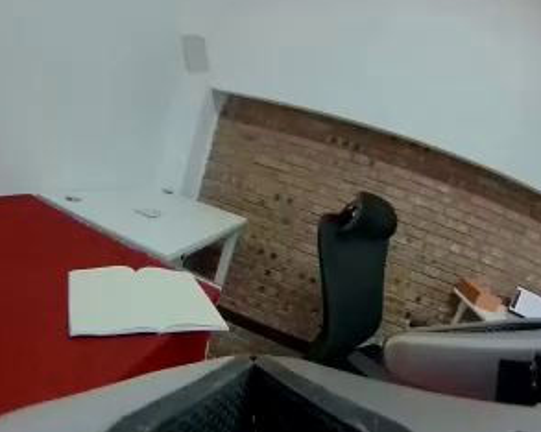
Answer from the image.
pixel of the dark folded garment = Not visible.
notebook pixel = (x=143, y=300)
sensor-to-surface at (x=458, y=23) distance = 124 cm.
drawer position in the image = Can't see any drawer.
